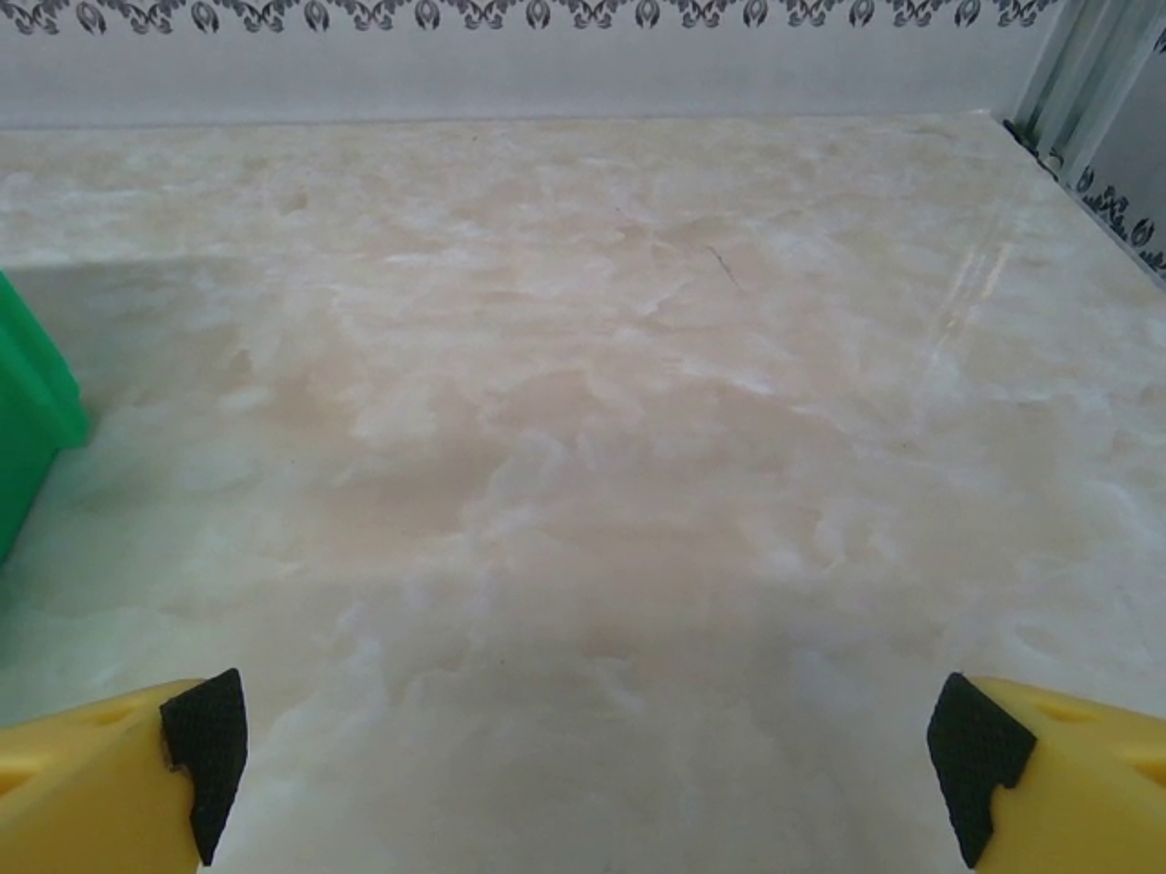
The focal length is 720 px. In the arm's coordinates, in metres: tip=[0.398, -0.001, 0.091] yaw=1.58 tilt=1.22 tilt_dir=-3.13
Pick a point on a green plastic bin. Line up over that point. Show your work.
Green plastic bin: at (42, 417)
Spot straight below the gripper: below the image
Offset right in the image ≈ -0.161 m
Offset up in the image ≈ 0.114 m
Image right, in the arm's axes = (cos(yaw), sin(yaw)) = (cos(1.58), sin(1.58)) = (-0.009, 1.000)
Image up, in the arm's axes = (-sin(yaw), cos(yaw)) = (-1.000, -0.009)
Move = offset right × image right + offset up × image up = -0.161 × (-0.009, 1.000) + 0.114 × (-1.000, -0.009) = (-0.113, -0.162) m
Target = tip + move = (0.398, -0.001) + (-0.113, -0.162) = (0.285, -0.163) m
Distance to move = √((-0.113)² + (-0.162)²) = 0.198 m
Lined up to begin with (within 0.02 m)? 0.198 ≥ 0.02, so no
